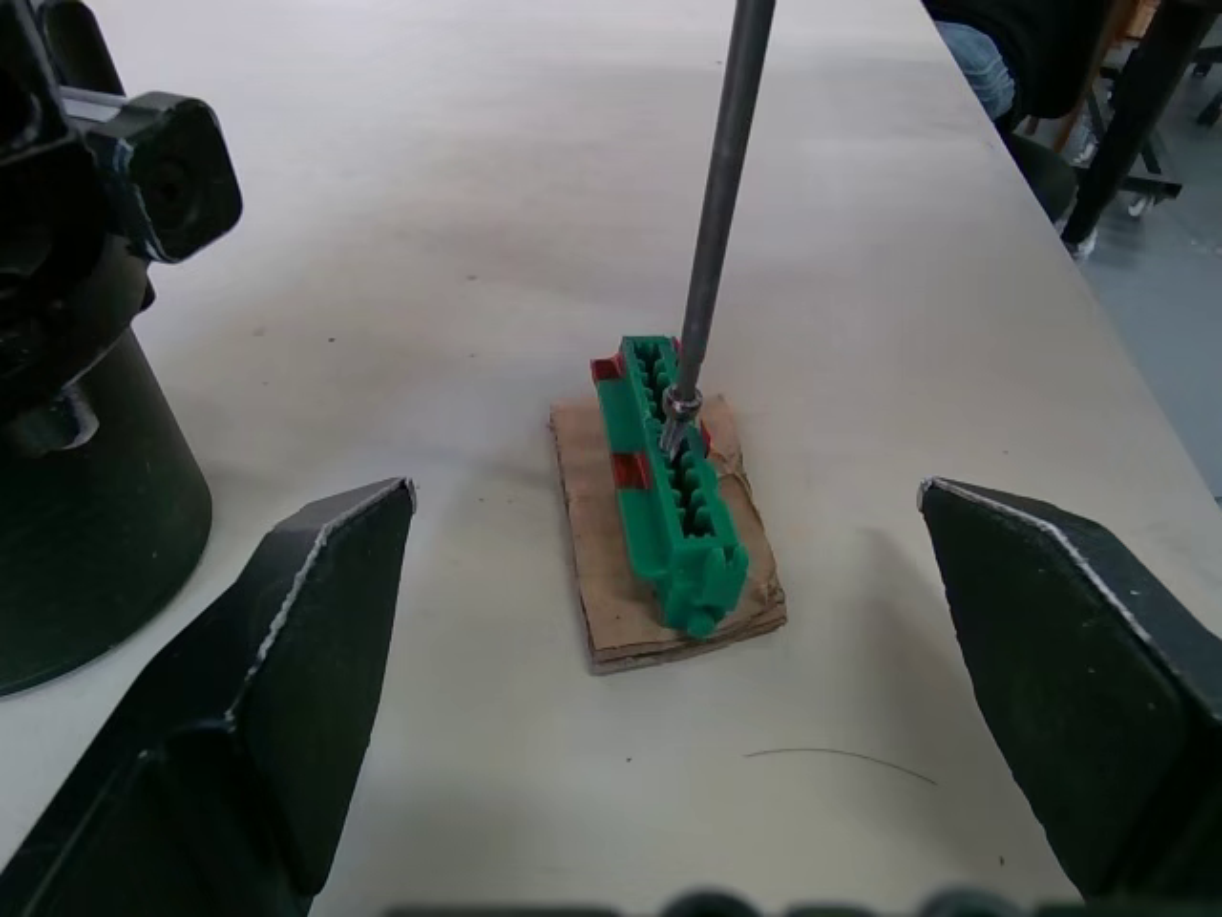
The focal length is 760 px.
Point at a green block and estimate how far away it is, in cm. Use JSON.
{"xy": [684, 549], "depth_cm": 9.1}
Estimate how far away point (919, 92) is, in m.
0.255
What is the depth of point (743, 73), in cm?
7.0
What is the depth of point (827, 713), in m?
0.093
